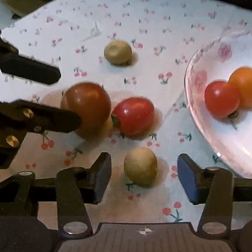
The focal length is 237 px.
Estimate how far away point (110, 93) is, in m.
0.224
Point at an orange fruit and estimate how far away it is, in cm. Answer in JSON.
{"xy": [246, 85], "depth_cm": 17.7}
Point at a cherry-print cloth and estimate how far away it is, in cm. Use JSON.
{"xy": [151, 16], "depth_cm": 31.5}
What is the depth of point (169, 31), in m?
0.289
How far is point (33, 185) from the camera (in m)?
0.078
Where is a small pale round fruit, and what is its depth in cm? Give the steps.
Position in the image: (140, 165)
Opposite edges: (123, 167), (157, 167)
Size in the image = 157 - 123 = 34 px
True size ≈ 2.1 cm
Distance = focal length × true size / size in the image = 237 × 2.1 / 34 = 14.6 cm
